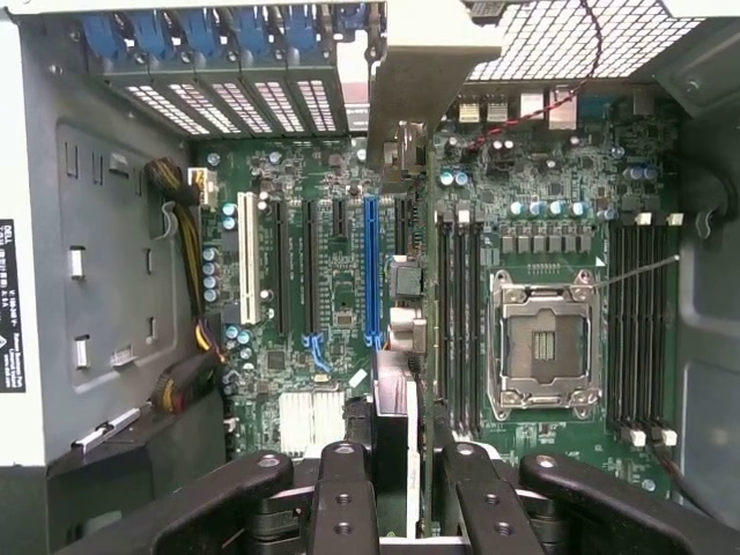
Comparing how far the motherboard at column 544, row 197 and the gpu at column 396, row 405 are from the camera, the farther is the motherboard.
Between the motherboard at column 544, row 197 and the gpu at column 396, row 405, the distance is 230 mm.
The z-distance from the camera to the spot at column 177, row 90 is 216 mm.
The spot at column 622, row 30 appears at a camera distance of 205 mm.
